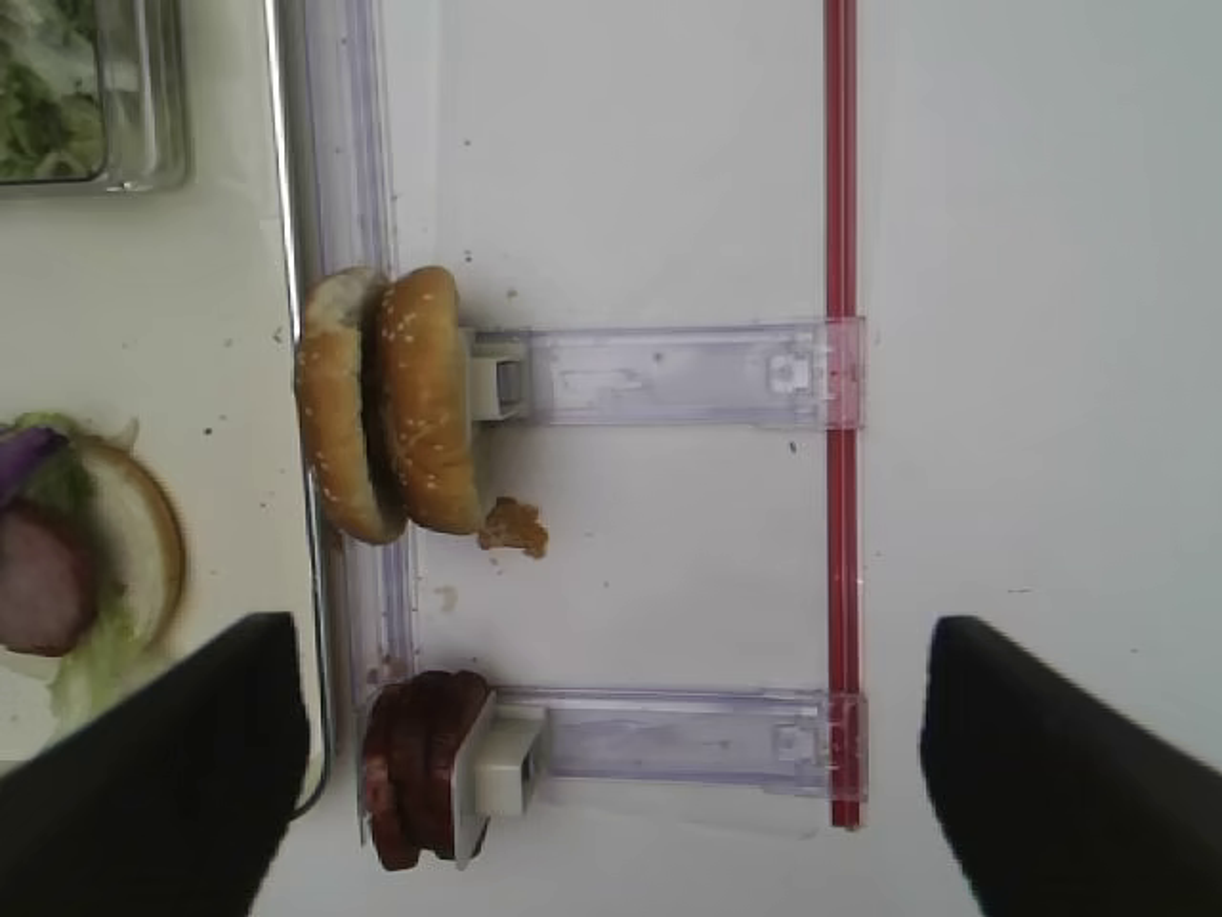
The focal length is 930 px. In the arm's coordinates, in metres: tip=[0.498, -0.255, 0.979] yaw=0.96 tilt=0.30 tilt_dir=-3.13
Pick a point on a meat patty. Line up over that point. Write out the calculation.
Meat patty: at (48, 577)
Spot straight below the gripper: (717, 443)
Offset right in the image ≈ -0.227 m
Offset up in the image ≈ -0.048 m
Image right, in the arm's axes = (cos(yaw), sin(yaw)) = (cos(0.96), sin(0.96)) = (0.574, 0.819)
Image up, in the arm's axes = (-sin(yaw), cos(yaw)) = (-0.819, 0.574)
Move = offset right * image right + offset up * image up = -0.227 * (0.574, 0.819) + (-0.048) * (-0.819, 0.574) = (-0.091, -0.213) m
New position = tip + move = (0.498, -0.255) + (-0.091, -0.213) = (0.407, -0.468) m
Length of the move = sqrt((-0.091)^2 + (-0.213)^2) = 0.232 m
Already lined up (within 0.02 m)? 0.232 >= 0.02, so no
